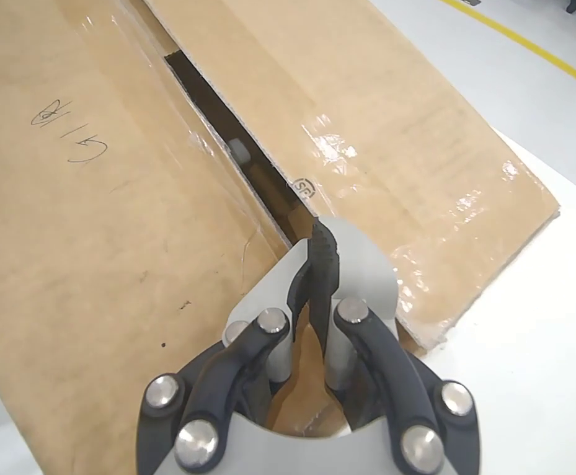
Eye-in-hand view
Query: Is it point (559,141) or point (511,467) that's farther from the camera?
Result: Point (559,141), by depth.
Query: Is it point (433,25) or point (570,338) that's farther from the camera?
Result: Point (433,25), by depth.
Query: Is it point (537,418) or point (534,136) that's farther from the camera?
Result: Point (534,136), by depth.
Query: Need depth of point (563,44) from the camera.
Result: About 1.55 m from the camera.
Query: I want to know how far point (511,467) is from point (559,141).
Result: I get 1.57 m.
